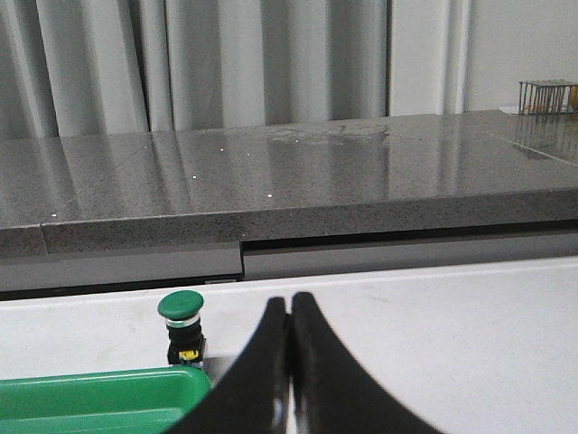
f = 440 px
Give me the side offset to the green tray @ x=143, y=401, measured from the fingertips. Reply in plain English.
Relative to the jaws, the side-to-side position of the green tray @ x=143, y=401 is 123 millimetres to the left.

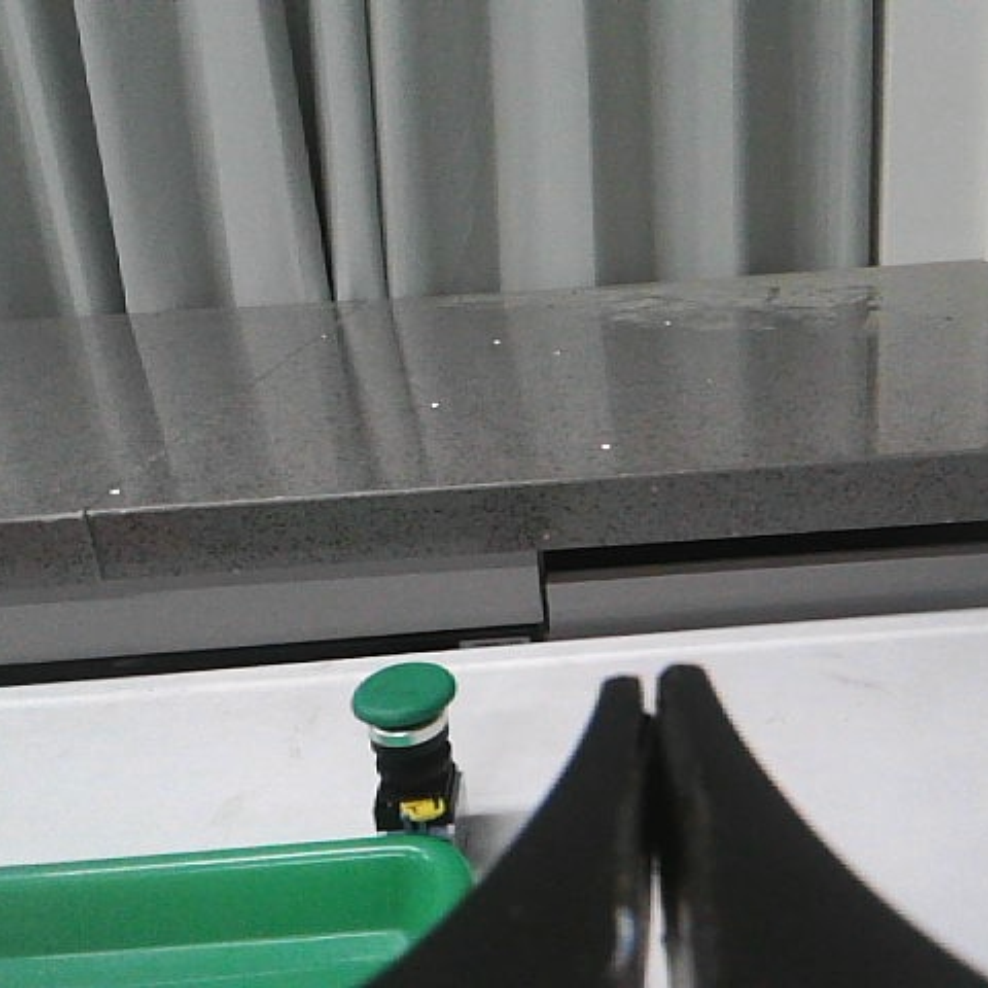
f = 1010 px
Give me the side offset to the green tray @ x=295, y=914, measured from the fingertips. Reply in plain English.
Relative to the jaws, the side-to-side position of the green tray @ x=295, y=914 is 131 millimetres to the left.

